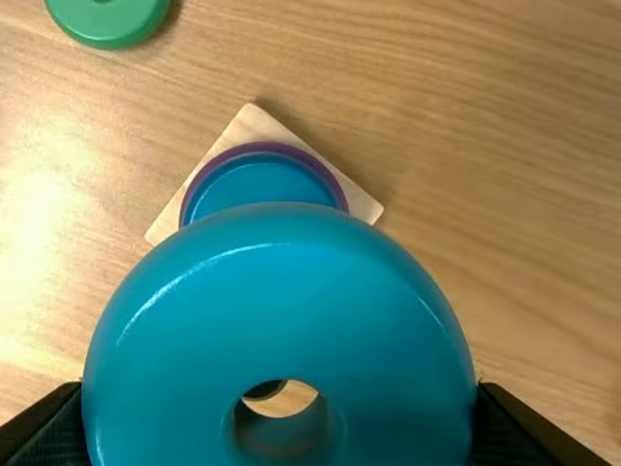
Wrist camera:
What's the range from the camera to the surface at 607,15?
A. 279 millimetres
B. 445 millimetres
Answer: A
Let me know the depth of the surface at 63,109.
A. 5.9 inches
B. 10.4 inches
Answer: B
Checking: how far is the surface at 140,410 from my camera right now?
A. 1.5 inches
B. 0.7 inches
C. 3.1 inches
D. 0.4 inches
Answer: C
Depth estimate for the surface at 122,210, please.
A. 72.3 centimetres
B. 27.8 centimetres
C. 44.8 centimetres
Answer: B
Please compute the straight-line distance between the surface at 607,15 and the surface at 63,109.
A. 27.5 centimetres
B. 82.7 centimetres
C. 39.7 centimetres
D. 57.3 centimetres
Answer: A
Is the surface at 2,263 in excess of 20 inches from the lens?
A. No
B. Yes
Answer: A
